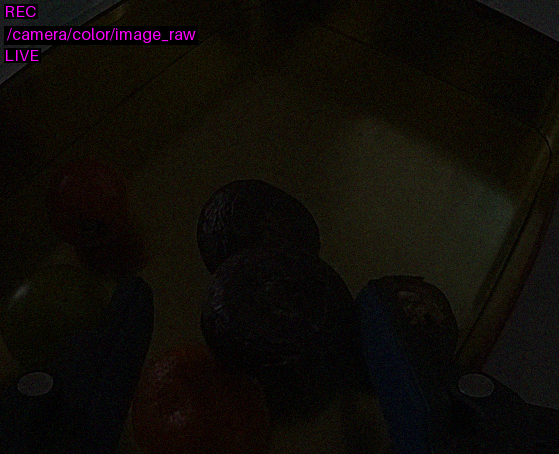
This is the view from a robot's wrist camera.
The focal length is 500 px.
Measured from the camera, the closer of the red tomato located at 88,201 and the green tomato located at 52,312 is the green tomato.
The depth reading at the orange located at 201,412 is 12 cm.
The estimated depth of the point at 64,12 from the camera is 26 cm.
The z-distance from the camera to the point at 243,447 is 12 cm.
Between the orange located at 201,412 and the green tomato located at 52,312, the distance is 5 cm.
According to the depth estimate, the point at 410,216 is 18 cm from the camera.
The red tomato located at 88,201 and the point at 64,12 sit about 17 cm from each other.
